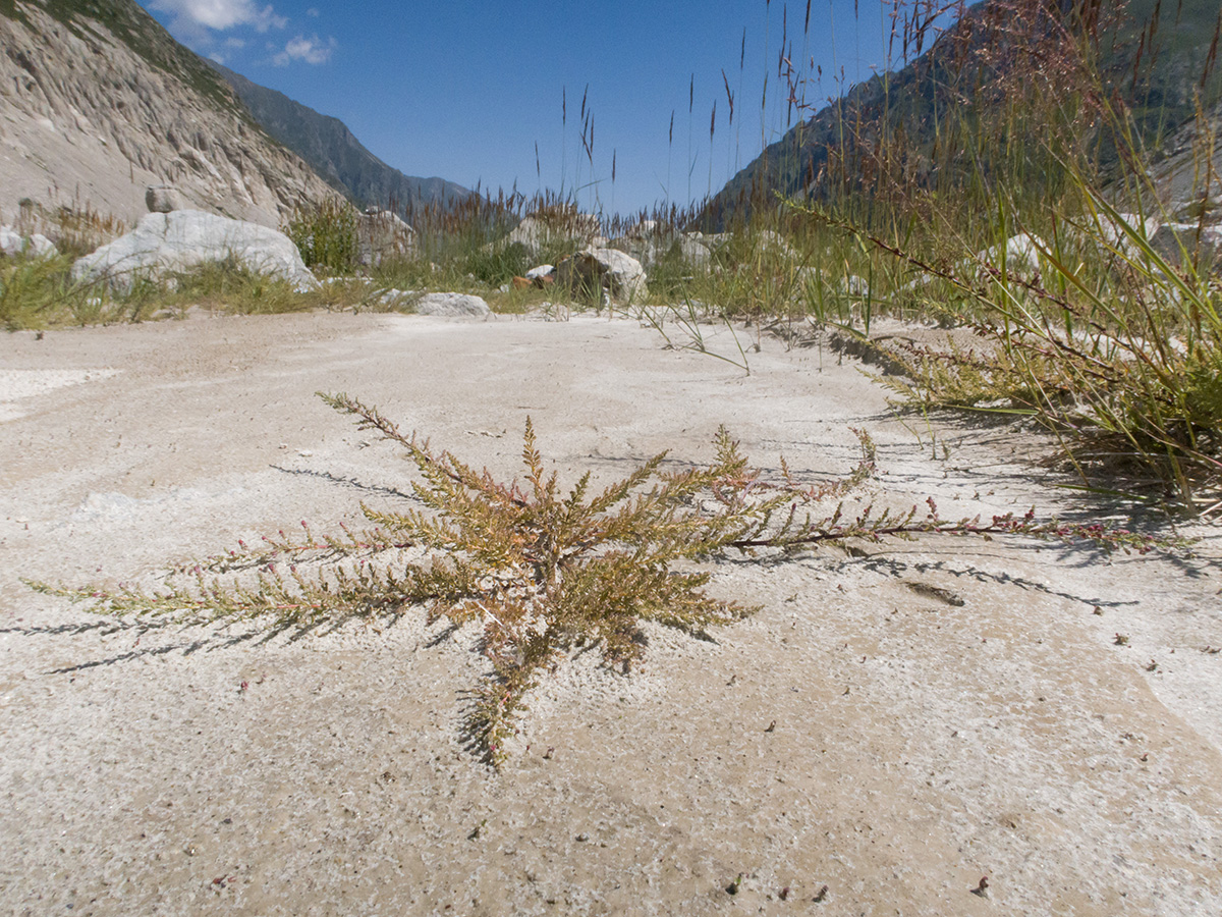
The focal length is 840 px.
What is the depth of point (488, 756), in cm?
120.8
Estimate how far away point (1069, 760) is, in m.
1.201
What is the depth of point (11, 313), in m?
2.818
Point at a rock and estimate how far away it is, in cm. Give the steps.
Position in the image: (195, 250)
Edges: (72, 267), (294, 247)
Size in the image = sqrt((294 - 72)**2 + (267 - 247)**2) = 223 px
Real size ~ 110.4 cm
Distance = focal length * real size / size in the image = 840 * 110.4 / 223 = 415.9 cm
